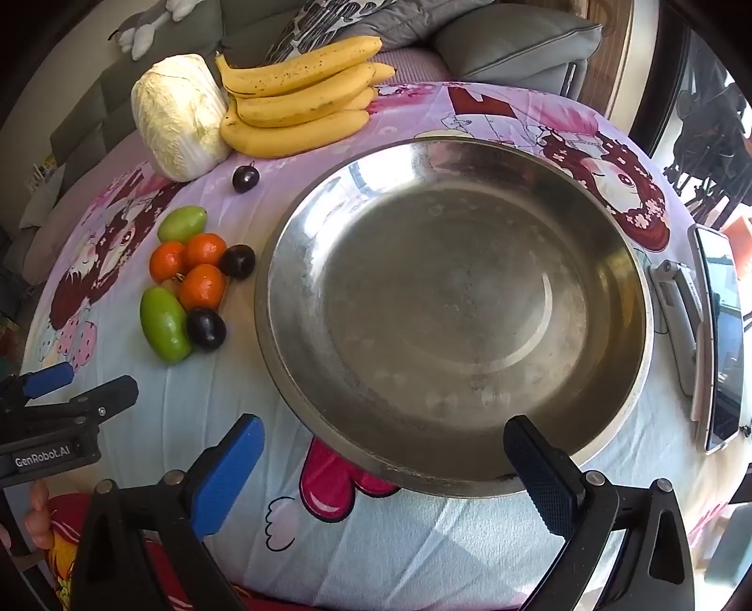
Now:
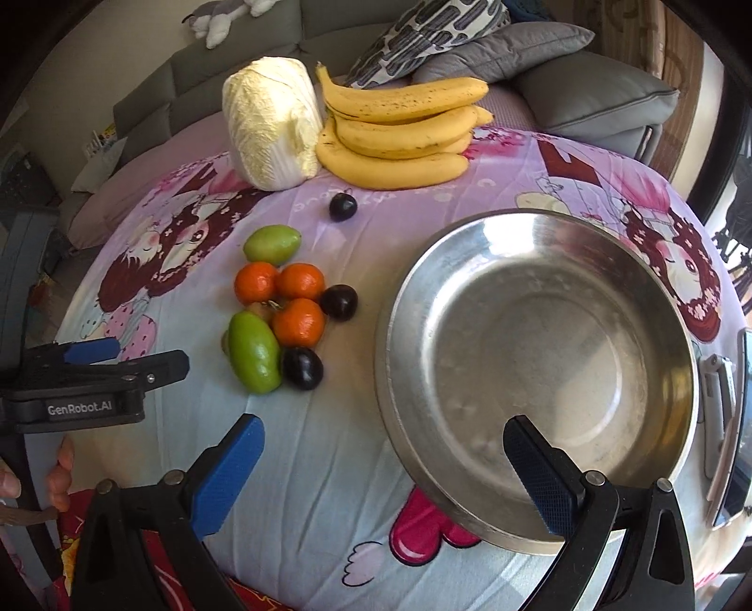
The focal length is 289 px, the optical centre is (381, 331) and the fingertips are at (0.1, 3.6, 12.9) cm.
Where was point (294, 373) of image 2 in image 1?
[198, 335]
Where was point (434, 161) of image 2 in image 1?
[332, 120]
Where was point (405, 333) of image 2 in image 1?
[289, 278]
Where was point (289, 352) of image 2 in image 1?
[190, 315]
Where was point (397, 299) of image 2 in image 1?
[277, 245]
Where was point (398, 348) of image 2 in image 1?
[282, 293]
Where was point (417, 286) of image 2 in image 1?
[299, 229]
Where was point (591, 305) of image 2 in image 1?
[504, 222]
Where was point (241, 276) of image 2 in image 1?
[153, 258]
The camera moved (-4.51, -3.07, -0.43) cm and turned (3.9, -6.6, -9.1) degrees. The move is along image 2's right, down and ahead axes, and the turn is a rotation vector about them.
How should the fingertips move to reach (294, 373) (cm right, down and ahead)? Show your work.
Same point in image 1: (198, 335)
Lens distortion: too large to triangulate
Depth by eye ≈ 17.6 cm
Right of the camera ≈ -5.5 cm
Down from the camera ≈ 2.7 cm
Offset = (right, down, depth) - fingertips = (-5.5, 2.7, 17.6) - (0.1, 3.6, 12.9) = (-5.6, -0.9, 4.7) cm
Between the fingers? no
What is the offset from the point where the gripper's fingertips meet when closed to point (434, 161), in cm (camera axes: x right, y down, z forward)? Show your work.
Same point in image 1: (332, 120)
Lens distortion: too large to triangulate
Depth by eye ≈ 26.6 cm
Right of the camera ≈ 5.6 cm
Down from the camera ≈ -18.1 cm
Offset = (right, down, depth) - fingertips = (5.6, -18.1, 26.6) - (0.1, 3.6, 12.9) = (5.5, -21.7, 13.7) cm
Between the fingers? no
